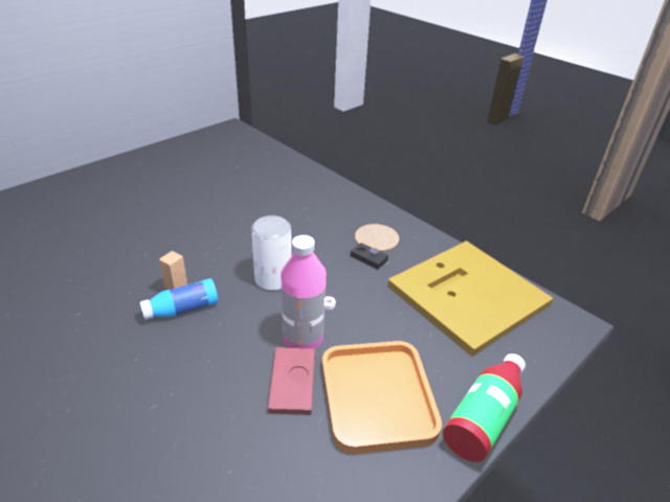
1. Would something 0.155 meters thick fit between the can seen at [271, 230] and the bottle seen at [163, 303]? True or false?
false
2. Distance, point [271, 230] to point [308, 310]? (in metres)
0.171 meters
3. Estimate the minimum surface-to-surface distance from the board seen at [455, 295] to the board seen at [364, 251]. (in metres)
0.047 meters
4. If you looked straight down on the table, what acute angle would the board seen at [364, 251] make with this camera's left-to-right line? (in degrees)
37°
